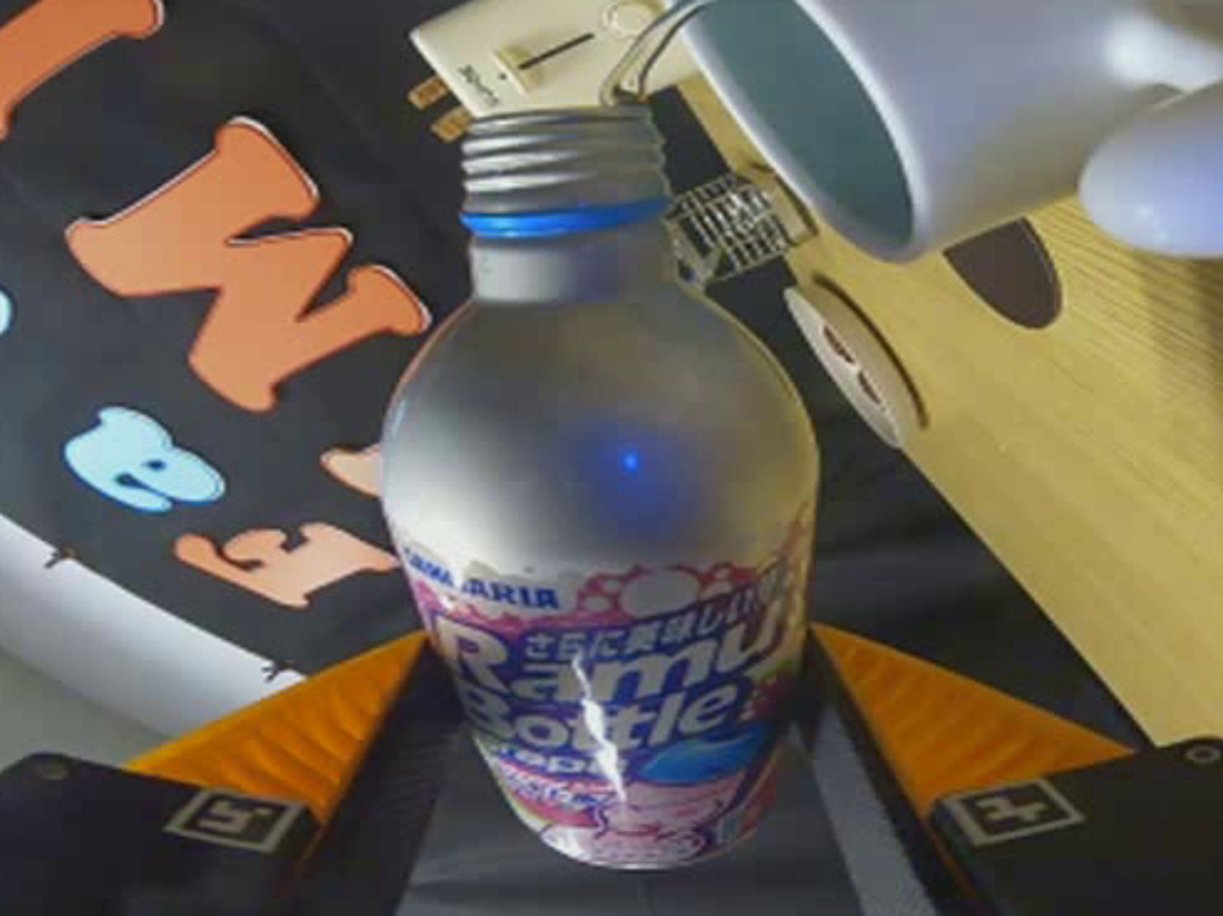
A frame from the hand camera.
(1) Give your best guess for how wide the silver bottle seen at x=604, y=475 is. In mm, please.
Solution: Around 60 millimeters.
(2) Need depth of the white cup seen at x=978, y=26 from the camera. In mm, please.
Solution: Around 90 millimeters.
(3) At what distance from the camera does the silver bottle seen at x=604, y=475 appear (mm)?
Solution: Around 99 millimeters.
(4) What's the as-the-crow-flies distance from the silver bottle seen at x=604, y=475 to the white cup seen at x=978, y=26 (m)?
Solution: Around 0.083 meters.
